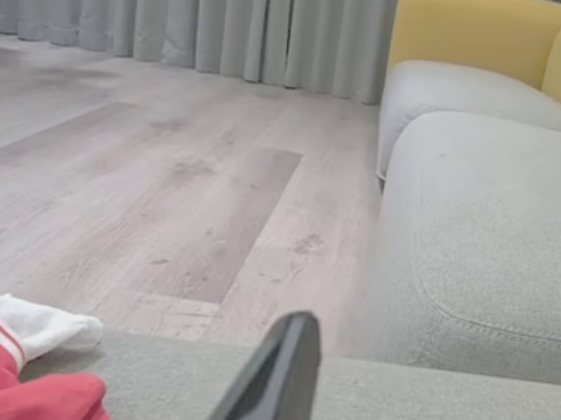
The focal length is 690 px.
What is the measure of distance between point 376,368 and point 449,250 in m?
0.297

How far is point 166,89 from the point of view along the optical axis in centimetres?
314.6

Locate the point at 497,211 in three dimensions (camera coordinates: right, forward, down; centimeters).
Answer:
(24.9, 77.2, 0.0)

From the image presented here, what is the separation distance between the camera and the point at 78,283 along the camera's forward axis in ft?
4.264

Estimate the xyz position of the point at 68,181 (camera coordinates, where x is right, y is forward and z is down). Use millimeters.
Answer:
(-489, 1814, -61)

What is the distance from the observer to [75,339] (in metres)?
0.380

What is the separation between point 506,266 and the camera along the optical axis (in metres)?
0.621

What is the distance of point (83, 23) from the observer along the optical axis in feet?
12.479

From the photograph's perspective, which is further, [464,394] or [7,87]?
[7,87]

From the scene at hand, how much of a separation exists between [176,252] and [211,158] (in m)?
0.753

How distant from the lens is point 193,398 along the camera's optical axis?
34.6cm

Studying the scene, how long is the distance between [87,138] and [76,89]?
27.68 inches

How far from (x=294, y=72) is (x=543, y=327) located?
3.281 meters

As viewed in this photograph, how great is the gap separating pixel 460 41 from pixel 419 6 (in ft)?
0.697

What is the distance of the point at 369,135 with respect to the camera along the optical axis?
2922mm

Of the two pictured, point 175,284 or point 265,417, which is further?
point 175,284

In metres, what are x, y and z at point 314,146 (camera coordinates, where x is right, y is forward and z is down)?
(0.129, 2.563, -0.227)

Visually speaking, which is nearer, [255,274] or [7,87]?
[255,274]

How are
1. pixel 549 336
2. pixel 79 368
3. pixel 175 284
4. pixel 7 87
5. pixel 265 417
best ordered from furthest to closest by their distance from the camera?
pixel 7 87 → pixel 175 284 → pixel 549 336 → pixel 79 368 → pixel 265 417

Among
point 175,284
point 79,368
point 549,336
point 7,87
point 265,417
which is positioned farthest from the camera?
point 7,87

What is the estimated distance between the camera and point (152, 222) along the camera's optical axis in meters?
1.625

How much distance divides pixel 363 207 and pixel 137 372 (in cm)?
159.3

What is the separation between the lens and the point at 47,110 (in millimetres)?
2470
